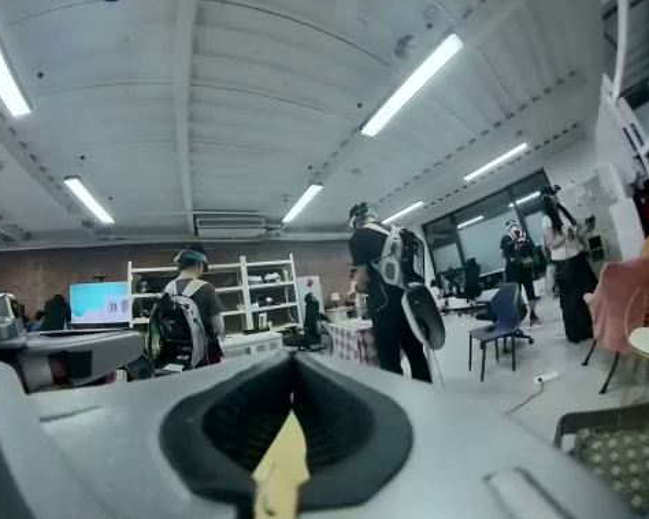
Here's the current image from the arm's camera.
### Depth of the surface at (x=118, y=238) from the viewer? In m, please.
2.508 metres

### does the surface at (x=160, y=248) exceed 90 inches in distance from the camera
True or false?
true

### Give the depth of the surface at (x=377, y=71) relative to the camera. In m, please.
1.397 metres

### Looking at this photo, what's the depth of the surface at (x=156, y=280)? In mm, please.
2642 millimetres

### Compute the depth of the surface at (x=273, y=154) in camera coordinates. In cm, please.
221.7 centimetres

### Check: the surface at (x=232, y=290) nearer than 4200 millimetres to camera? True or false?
true

